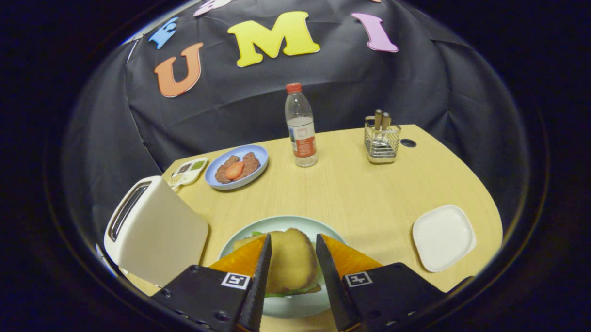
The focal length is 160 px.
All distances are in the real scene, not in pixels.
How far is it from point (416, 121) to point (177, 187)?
1.170 meters

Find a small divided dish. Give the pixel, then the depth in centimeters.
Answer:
[188,171], 49.1 centimeters

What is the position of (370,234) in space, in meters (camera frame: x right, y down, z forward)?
(0.125, 0.129, 0.213)

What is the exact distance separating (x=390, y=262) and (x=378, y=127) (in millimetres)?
304

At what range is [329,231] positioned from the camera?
0.676 ft

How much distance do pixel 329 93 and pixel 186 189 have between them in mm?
695

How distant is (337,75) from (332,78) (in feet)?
0.097

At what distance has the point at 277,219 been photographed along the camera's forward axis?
10.06 inches

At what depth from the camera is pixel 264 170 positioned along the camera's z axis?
1.444 ft

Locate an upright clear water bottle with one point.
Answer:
(300, 126)

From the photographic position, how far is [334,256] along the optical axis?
9.5 centimetres

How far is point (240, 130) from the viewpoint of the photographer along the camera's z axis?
2.260 ft

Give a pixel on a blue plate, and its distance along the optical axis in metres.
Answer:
[258,158], 0.485 metres

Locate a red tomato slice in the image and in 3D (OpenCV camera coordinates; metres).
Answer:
[234, 170], at (-0.173, 0.014, 0.420)

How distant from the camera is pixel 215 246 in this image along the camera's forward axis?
0.237 meters

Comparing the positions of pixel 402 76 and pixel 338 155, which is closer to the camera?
pixel 338 155

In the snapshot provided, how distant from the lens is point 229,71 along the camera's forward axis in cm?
51.9

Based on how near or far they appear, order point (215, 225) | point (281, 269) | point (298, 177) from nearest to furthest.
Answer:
point (281, 269) → point (215, 225) → point (298, 177)

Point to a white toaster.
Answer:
[154,230]

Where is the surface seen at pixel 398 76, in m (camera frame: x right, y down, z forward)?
(0.496, -0.500, 0.496)

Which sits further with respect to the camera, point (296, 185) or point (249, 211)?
point (296, 185)

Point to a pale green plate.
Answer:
[290, 306]

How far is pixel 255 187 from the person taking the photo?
38.0 cm
